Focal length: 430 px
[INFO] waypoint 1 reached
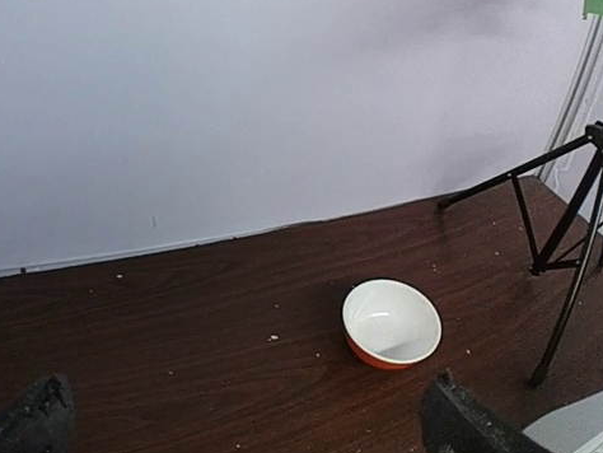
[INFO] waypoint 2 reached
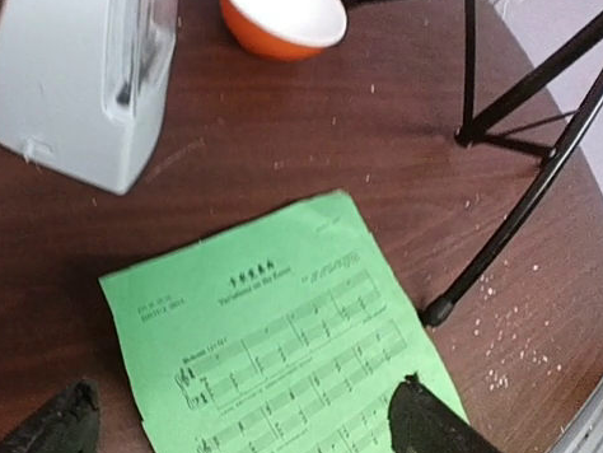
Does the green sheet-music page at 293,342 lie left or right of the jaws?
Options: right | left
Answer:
right
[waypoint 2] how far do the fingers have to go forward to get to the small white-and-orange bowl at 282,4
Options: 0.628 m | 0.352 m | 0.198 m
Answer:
0.352 m
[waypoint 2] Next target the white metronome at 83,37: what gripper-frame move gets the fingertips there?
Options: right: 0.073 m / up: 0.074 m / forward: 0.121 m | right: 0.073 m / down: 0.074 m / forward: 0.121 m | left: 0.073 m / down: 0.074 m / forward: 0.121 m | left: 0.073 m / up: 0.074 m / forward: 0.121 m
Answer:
left: 0.073 m / up: 0.074 m / forward: 0.121 m
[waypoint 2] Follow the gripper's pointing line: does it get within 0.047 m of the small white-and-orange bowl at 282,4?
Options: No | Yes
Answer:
No
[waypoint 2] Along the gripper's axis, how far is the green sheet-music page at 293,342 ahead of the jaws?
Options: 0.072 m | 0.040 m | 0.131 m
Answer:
0.131 m
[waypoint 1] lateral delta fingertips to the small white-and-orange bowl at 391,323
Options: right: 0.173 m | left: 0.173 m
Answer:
right: 0.173 m
